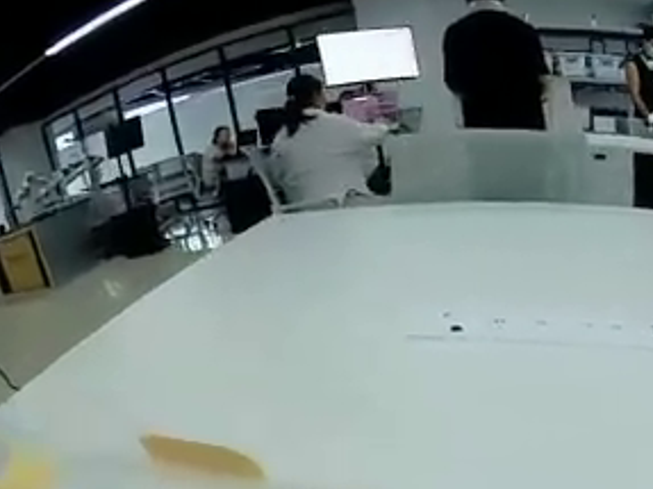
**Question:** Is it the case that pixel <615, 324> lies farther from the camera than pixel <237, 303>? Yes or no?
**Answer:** No.

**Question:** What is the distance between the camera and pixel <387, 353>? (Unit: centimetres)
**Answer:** 41.9 cm.

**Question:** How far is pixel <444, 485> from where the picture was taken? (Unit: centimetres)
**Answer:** 25.6 cm.

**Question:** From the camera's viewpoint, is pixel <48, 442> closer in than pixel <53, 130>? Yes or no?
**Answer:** Yes.

